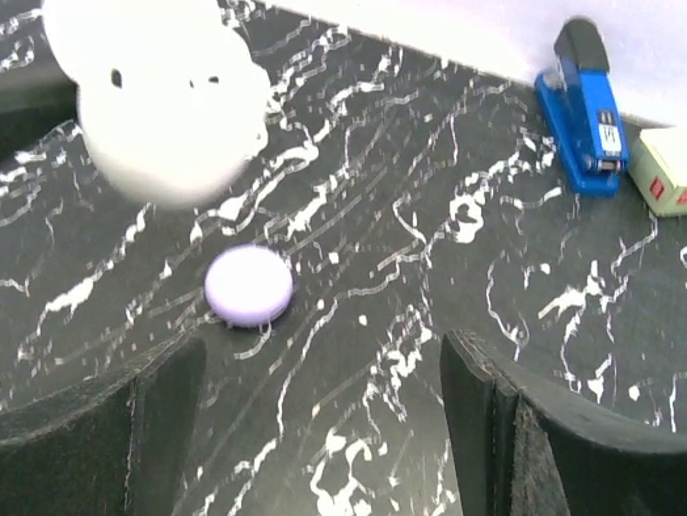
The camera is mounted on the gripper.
The picture puts the spot at pixel <393, 393> at a depth of 0.27 meters.
The distance separating the spot at pixel <572, 193> and the spot at pixel <122, 422> is roughly 0.36 meters.
The distance of the spot at pixel <119, 495> from the spot at pixel <393, 393> is about 0.20 meters.
The depth of the spot at pixel <336, 215> is 0.35 meters.
Of the spot at pixel <122, 422> and the spot at pixel <265, 466>, the one sitting further away is the spot at pixel <265, 466>.
The estimated depth of the spot at pixel <119, 495> from the camera is 0.09 meters.
The spot at pixel <96, 348> is at a depth of 0.28 meters.
The z-distance from the camera to the spot at pixel <572, 193> is 0.38 meters.
